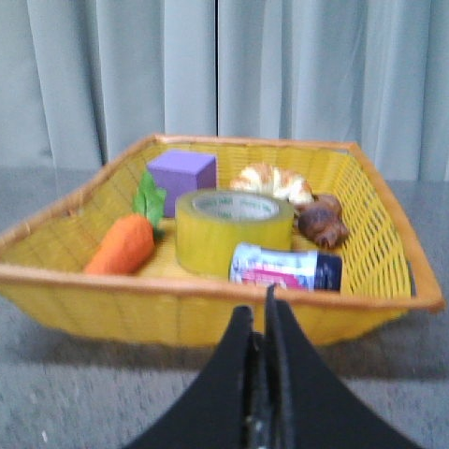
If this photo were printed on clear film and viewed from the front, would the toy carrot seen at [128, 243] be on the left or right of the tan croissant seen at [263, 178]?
Left.
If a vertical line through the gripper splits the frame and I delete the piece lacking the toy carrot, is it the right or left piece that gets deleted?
Right.
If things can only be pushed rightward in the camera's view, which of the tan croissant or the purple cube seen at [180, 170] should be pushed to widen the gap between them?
The tan croissant.
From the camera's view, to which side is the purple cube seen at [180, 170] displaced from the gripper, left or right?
Left.
